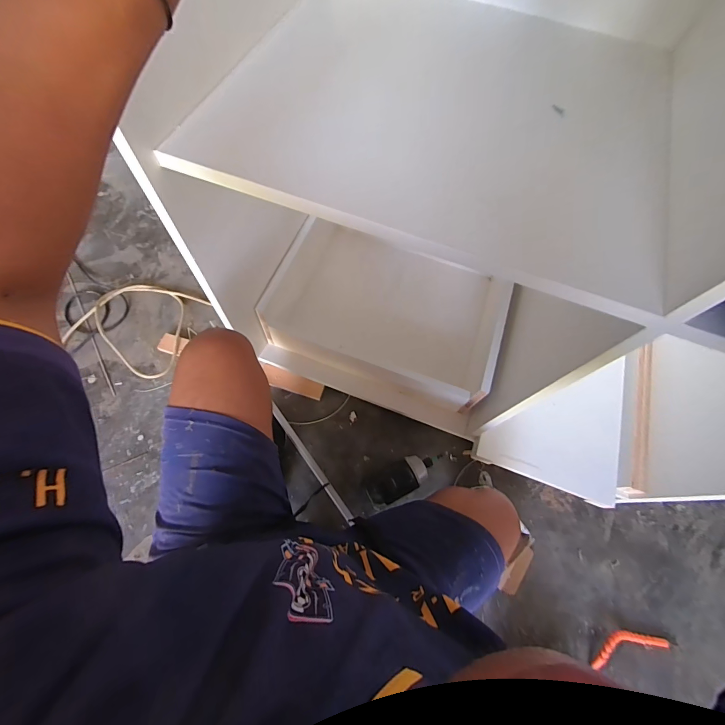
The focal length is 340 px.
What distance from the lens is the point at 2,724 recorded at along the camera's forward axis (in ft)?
0.298

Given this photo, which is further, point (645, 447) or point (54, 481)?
point (645, 447)

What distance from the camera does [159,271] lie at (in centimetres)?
104.2

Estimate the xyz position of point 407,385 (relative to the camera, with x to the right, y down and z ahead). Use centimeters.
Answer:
(11.1, 5.7, 86.0)

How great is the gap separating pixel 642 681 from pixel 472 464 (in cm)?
53.0

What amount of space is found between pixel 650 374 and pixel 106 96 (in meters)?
1.113

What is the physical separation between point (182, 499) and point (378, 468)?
51.7 cm

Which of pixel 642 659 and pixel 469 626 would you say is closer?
pixel 469 626

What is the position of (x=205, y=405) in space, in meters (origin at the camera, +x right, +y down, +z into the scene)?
(-0.213, 0.059, 0.457)

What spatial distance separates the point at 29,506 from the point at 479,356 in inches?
34.61

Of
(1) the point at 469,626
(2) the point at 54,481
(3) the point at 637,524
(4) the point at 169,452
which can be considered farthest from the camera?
(3) the point at 637,524

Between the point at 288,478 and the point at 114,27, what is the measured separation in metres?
0.821

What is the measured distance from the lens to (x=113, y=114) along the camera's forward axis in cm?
19.8

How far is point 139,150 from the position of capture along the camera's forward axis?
0.365 metres

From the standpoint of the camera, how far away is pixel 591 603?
783 mm

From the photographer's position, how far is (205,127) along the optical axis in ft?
1.336

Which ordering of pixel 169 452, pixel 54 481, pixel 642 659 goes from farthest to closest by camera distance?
pixel 642 659, pixel 169 452, pixel 54 481

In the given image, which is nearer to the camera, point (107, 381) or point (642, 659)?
point (642, 659)

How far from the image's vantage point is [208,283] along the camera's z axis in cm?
56.0

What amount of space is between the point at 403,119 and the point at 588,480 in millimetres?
820

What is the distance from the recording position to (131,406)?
34.64 inches

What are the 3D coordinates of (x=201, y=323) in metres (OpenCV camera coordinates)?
(-0.481, -0.114, 1.011)

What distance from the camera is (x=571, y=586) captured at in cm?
80.1
